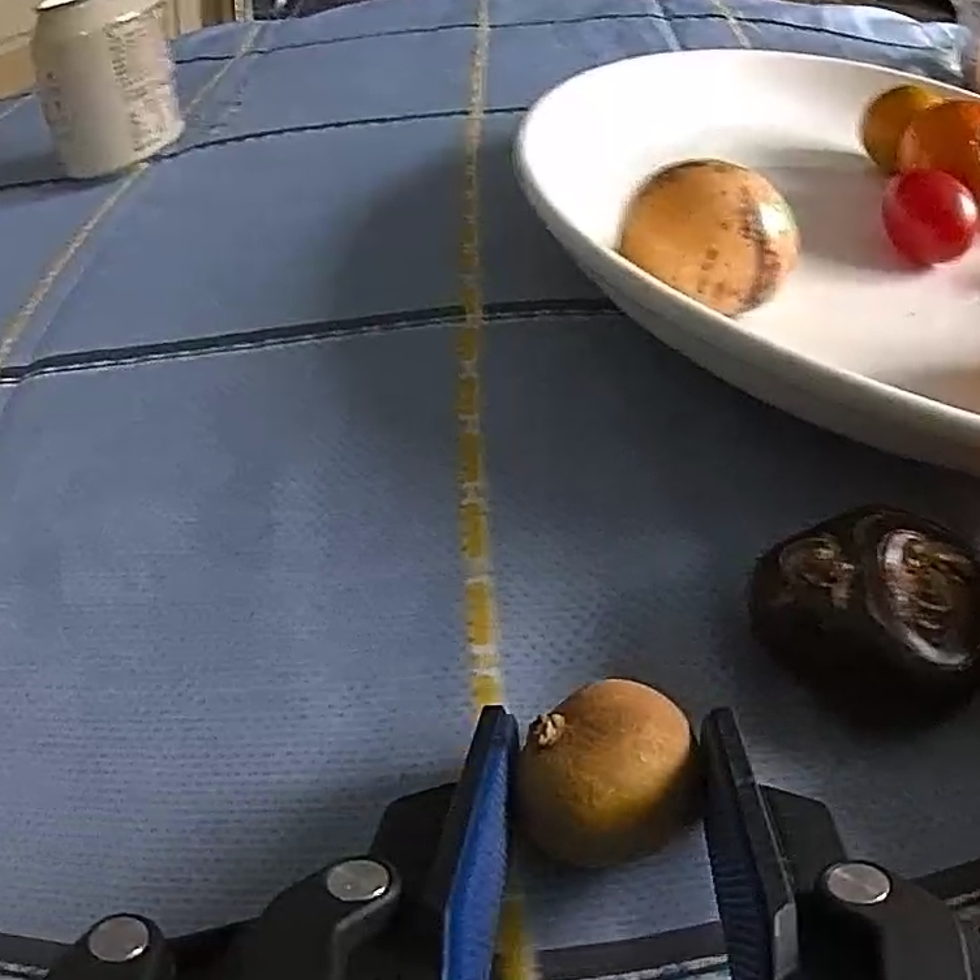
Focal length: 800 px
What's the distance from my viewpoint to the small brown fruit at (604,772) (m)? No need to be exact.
0.11 m
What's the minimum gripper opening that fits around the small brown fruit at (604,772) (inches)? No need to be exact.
1 in
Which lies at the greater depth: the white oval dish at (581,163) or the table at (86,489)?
the white oval dish
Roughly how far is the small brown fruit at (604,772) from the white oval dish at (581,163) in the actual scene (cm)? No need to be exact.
19 cm
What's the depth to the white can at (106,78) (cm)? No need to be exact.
25 cm
